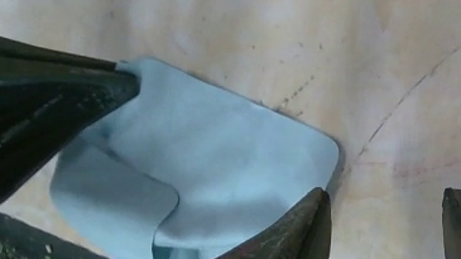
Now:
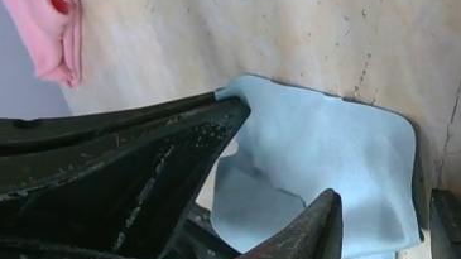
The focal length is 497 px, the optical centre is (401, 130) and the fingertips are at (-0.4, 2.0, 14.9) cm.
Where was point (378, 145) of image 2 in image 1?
[295, 153]
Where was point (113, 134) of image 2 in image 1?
[11, 59]
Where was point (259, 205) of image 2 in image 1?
[121, 185]
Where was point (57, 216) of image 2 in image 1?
out of view
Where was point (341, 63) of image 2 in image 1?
[278, 77]
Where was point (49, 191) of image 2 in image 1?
out of view
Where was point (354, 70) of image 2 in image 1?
[290, 85]
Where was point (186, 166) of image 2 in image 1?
[56, 122]
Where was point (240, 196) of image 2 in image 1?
[97, 172]
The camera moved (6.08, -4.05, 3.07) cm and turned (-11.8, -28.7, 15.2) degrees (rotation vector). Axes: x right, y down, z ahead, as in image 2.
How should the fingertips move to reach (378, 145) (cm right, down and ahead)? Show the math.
Match in image 1: (295, 153)
Lens distortion: small
Without the rotation = (295, 153) rotated by (11.8, 28.7, -15.2) degrees = (544, 42)
Shift in x = 544 - 378 = 166 px
Pixels from centre = 544 - 401 = 143 px
Depth = (focal length * move right - pixels from centre * move ahead) / shift = (497 * 6.08 - 143 * 3.07) / 166 = (3021.76 - 439.01) / 166 = 2582.75 / 166 = 15.6 cm
Right of the camera = (x - centre x) * depth / focal length = (378 - 401) * 15.6 / 497 = -0.7 cm
Down from the camera = (y - centre y) * depth / focal length = (145 - 130) * 15.6 / 497 = 0.5 cm
Offset = (right, down, depth) - fingertips = (-0.7, 0.5, 15.6) - (-0.4, 2.0, 14.9) = (-0.3, -1.5, 0.7) cm
Would closing now pinch that exact spot? no
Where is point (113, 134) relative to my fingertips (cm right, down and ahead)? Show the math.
Match in image 1: (11, 59)
Lens distortion: small
Without the rotation = (11, 59) rotated by (11.8, 28.7, -15.2) degrees = (296, 34)
Shift in x = 296 - 113 = 183 px
Pixels from centre = 296 - 401 = -105 px
Depth = (focal length * move right - pixels from centre * move ahead) / shift = (497 * 6.08 - (-105) * 3.07) / 183 = (3021.76 - (-322.35)) / 183 = 3344.11 / 183 = 18.3 cm
Right of the camera ~ -10.8 cm
Down from the camera ~ 0.2 cm
Offset = (right, down, depth) - fingertips = (-10.8, 0.2, 18.3) - (-0.4, 2.0, 14.9) = (-10.4, -1.8, 3.4) cm
Would closing now pinch that exact spot? no
